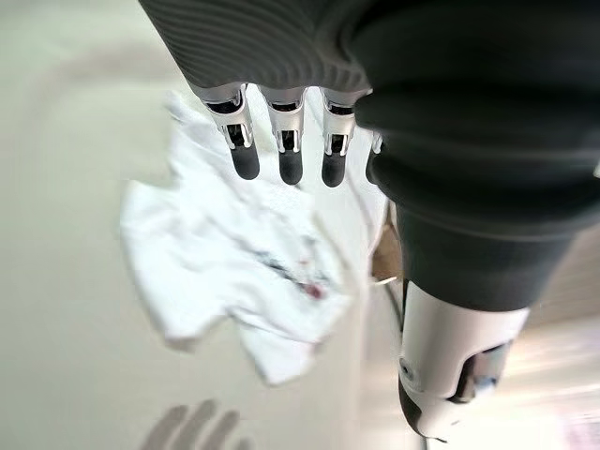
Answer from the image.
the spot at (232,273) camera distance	30.5 centimeters.
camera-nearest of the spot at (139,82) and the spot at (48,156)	The spot at (48,156).
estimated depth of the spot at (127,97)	27.9 centimeters.
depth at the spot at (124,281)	23.9 centimeters.
